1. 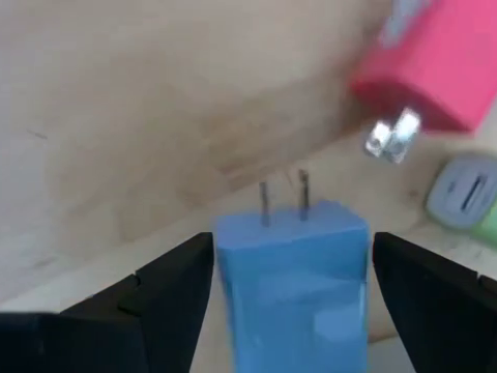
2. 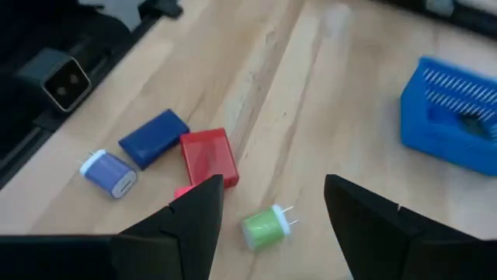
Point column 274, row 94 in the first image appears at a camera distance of 109 mm.
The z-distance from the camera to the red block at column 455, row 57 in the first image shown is 79 mm.
